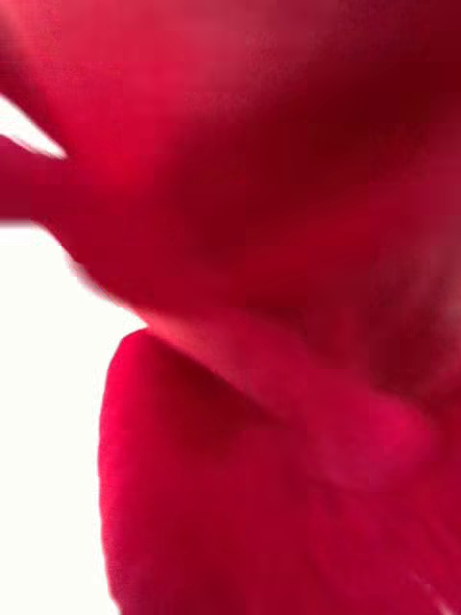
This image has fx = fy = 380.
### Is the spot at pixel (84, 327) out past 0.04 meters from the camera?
yes

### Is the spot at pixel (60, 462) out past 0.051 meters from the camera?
yes

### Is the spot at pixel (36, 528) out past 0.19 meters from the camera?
no

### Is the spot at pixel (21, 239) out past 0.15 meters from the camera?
no

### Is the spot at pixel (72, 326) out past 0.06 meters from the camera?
yes

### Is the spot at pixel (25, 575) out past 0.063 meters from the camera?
yes

